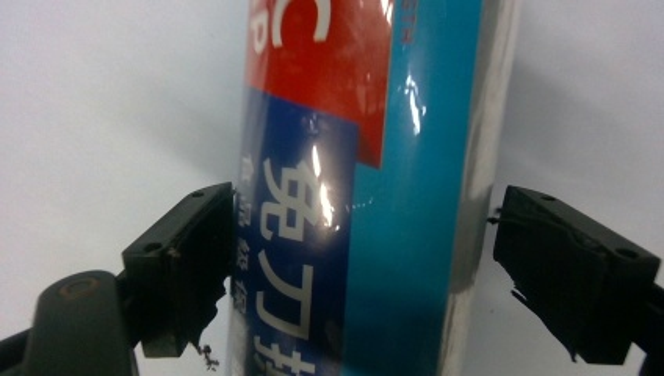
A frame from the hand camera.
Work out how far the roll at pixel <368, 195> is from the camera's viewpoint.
~52 millimetres

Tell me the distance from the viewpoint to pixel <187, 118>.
~117 millimetres

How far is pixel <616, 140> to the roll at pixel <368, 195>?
~109 millimetres

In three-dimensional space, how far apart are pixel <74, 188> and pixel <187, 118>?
~50 millimetres

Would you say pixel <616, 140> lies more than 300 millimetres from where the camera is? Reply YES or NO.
NO

